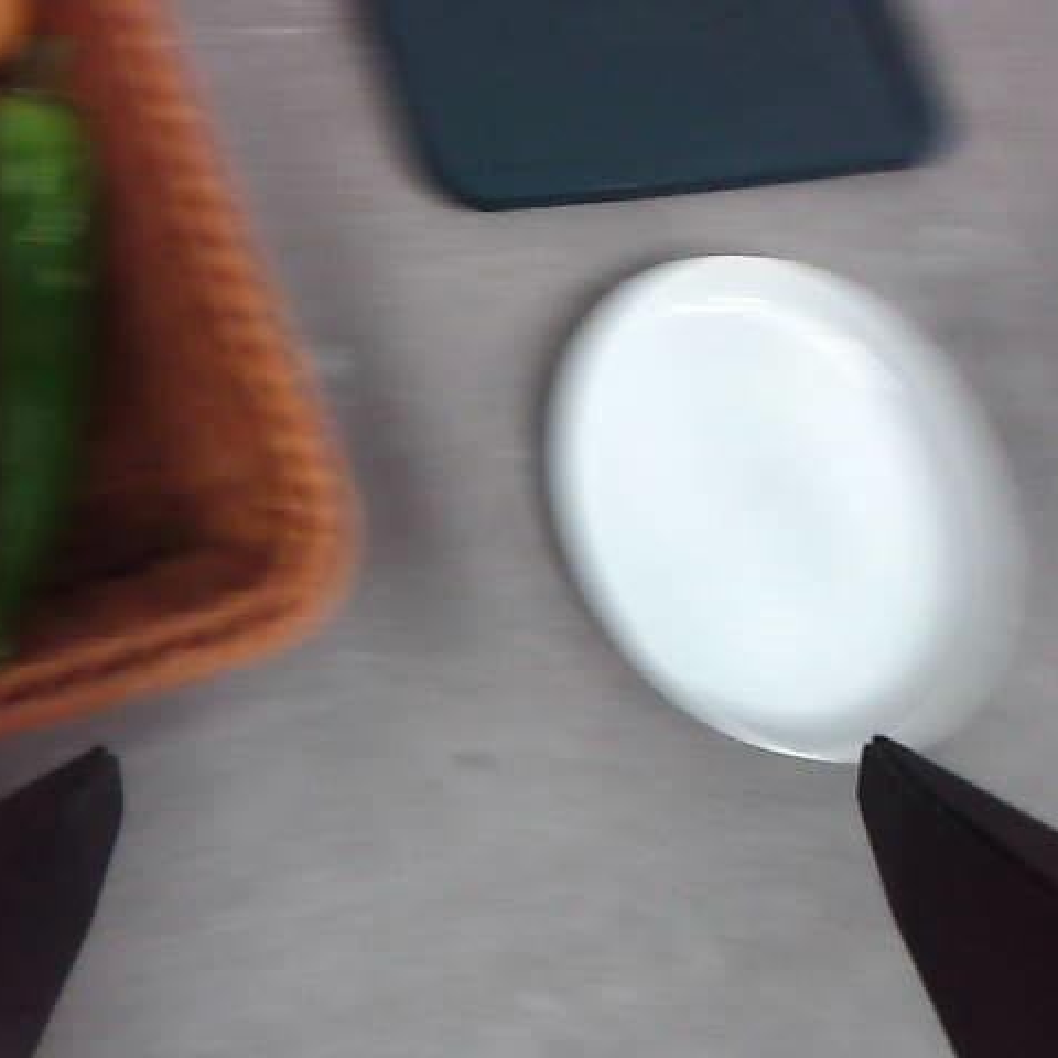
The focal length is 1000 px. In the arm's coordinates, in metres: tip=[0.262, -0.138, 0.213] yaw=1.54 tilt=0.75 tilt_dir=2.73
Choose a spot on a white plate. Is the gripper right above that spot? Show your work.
White plate: at (783, 508)
Going straight down, the gripper lands at: (289, 831)
Gap right in the picture ≈ 0.176 m
Gap up in the picture ≈ 0.118 m
Picture right, in the arm's axes = (cos(yaw), sin(yaw)) = (cos(1.54), sin(1.54)) = (0.031, 1.000)
Picture up, in the arm's axes = (-sin(yaw), cos(yaw)) = (-1.000, 0.031)
Move = gap right × picture right + gap up × picture up = 0.176 × (0.031, 1.000) + 0.118 × (-1.000, 0.031) = (-0.113, 0.180) m
Goal = tip + move = (0.262, -0.138) + (-0.113, 0.180) = (0.149, 0.042) m
Distance to move = √((-0.113)² + 0.180²) = 0.213 m
Lined up (within 0.02 m)? 0.213 ≥ 0.02, so no
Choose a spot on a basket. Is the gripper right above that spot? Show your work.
Basket: at (206, 552)
Going straight down, the gripper lands at: (289, 831)
Gap right in the picture ≈ -0.032 m
Gap up in the picture ≈ 0.071 m
Picture right, in the arm's axes = (cos(yaw), sin(yaw)) = (cos(1.54), sin(1.54)) = (0.031, 1.000)
Picture up, in the arm's axes = (-sin(yaw), cos(yaw)) = (-1.000, 0.031)
Move = gap right × picture right + gap up × picture up = -0.032 × (0.031, 1.000) + 0.071 × (-1.000, 0.031) = (-0.072, -0.030) m
Goal = tip + move = (0.262, -0.138) + (-0.072, -0.030) = (0.190, -0.168) m
Distance to move = √((-0.072)² + (-0.030)²) = 0.078 m
Lined up (within 0.02 m)? 0.078 ≥ 0.02, so no
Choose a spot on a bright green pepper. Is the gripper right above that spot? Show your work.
Bright green pepper: at (29, 153)
Going straight down, the gripper lands at: (289, 831)
Gap right in the picture ≈ -0.087 m
Gap up in the picture ≈ 0.170 m
Picture right, in the arm's axes = (cos(yaw), sin(yaw)) = (cos(1.54), sin(1.54)) = (0.031, 1.000)
Picture up, in the arm's axes = (-sin(yaw), cos(yaw)) = (-1.000, 0.031)
Move = gap right × picture right + gap up × picture up = -0.087 × (0.031, 1.000) + 0.170 × (-1.000, 0.031) = (-0.173, -0.082) m
Goal = tip + move = (0.262, -0.138) + (-0.173, -0.082) = (0.089, -0.220) m
Distance to move = √((-0.173)² + (-0.082)²) = 0.191 m
Lined up (within 0.02 m)? 0.191 ≥ 0.02, so no
